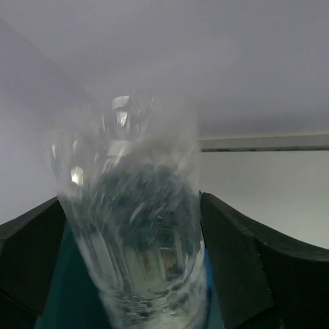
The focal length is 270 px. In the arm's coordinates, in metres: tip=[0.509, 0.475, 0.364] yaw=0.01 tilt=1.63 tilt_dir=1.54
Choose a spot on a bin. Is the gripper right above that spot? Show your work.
Bin: at (55, 302)
Where the gripper would land: (299, 322)
Gap right in the picture: about -0.184 m
Gap up in the picture: about 0.005 m
Picture right, in the arm's axes = (cos(yaw), sin(yaw)) = (cos(0.01), sin(0.01)) = (1.000, 0.010)
Picture up, in the arm's axes = (-sin(yaw), cos(yaw)) = (-0.010, 1.000)
Move = gap right * picture right + gap up * picture up = -0.184 * (1.000, 0.010) + 0.005 * (-0.010, 1.000) = (-0.184, 0.003) m
New position = tip + move = (0.509, 0.475) + (-0.184, 0.003) = (0.325, 0.478) m
Length of the move = sqrt((-0.184)^2 + 0.003^2) = 0.184 m
Lined up (within 0.02 m)? 0.184 >= 0.02, so no
